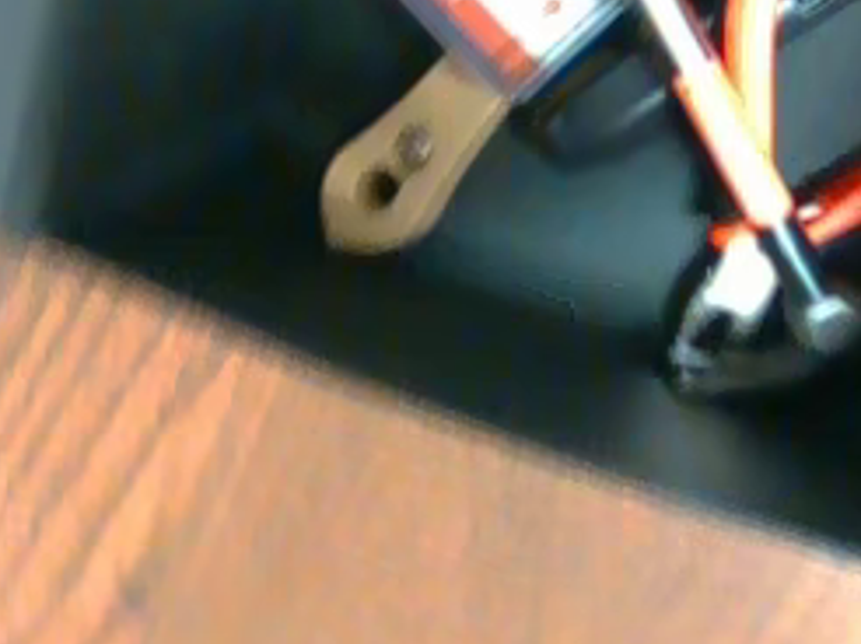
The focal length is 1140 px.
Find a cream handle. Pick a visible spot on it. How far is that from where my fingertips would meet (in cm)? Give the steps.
Where the fingertips would meet: pixel (509, 572), depth ~ 9.5 cm
Cream handle: pixel (397, 169), depth ~ 26.0 cm
Forward = object depth - fingertip depth = 26.0 - 9.5 = 16.5 cm
Right of the fingertips ~ -2.7 cm
Down from the fingertips ~ -3.4 cm
Straight-line distance = sqrt(forward**2 + right**2 + down**2) = sqrt(16.5**2 + (-2.7)**2 + (-3.4)**2) = 17.1 cm
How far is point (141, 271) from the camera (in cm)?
21.5
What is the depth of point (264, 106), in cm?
27.5
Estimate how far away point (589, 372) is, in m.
0.24
